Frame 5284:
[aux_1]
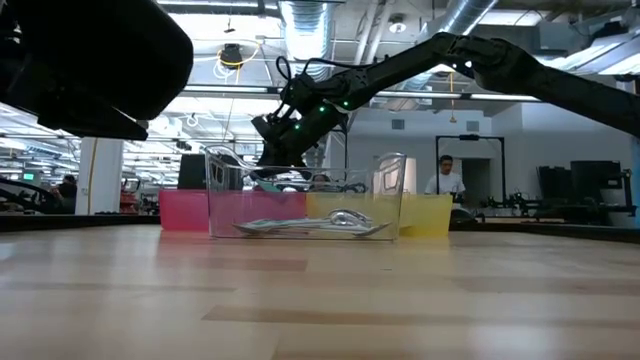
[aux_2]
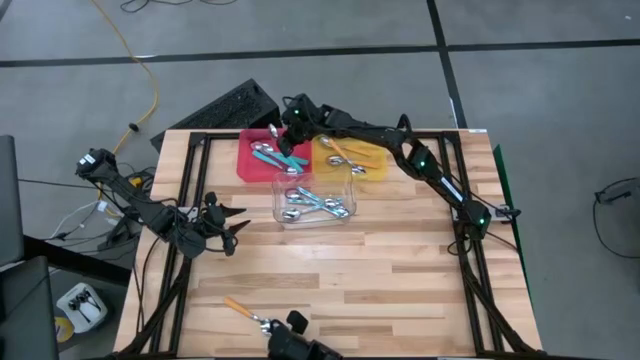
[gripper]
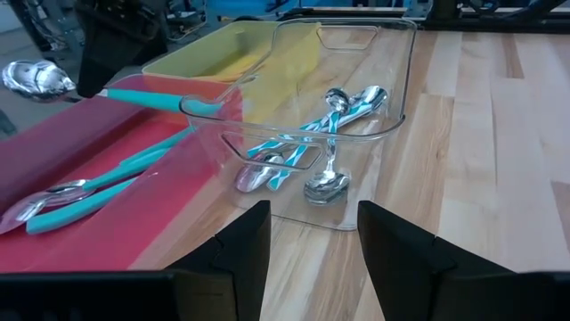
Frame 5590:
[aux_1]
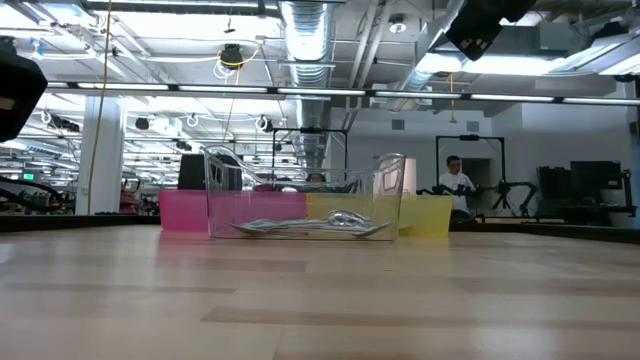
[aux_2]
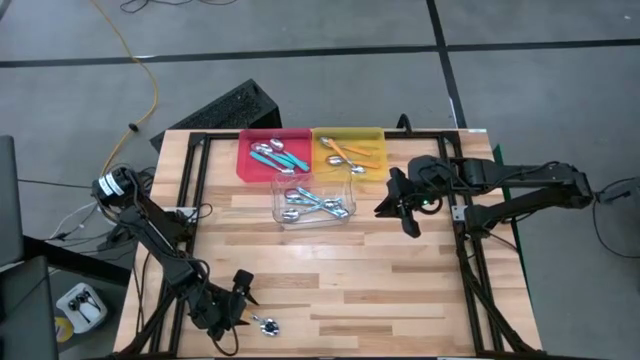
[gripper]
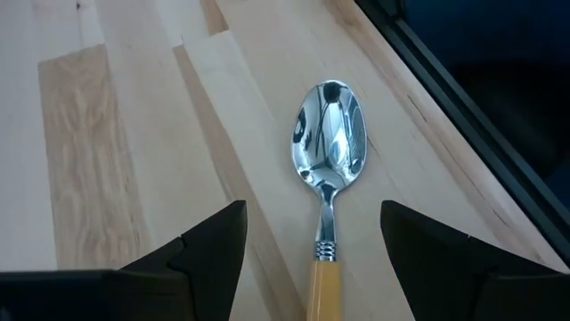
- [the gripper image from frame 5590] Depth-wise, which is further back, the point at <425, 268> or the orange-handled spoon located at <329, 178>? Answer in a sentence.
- Of the point at <425, 268> and the orange-handled spoon located at <329, 178>, the one sitting further away is the orange-handled spoon located at <329, 178>.
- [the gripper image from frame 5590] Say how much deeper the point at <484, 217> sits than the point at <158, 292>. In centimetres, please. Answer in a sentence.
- Compared with the point at <158, 292>, the point at <484, 217> is farther from the lens by 9.9 cm.
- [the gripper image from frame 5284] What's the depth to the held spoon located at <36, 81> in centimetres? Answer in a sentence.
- The estimated depth of the held spoon located at <36, 81> from the camera is 24.9 cm.
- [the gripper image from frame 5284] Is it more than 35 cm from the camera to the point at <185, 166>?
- No.
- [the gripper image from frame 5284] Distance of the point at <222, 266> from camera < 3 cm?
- No.
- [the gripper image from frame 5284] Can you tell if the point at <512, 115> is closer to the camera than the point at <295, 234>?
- No.
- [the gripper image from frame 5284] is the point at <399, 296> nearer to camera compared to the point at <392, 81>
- Yes.
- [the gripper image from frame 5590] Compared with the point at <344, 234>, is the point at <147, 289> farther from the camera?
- No.
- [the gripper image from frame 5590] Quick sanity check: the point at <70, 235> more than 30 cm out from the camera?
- No.
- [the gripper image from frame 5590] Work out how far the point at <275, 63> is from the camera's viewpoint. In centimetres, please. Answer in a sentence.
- The point at <275, 63> appears at a camera distance of 19.0 cm.
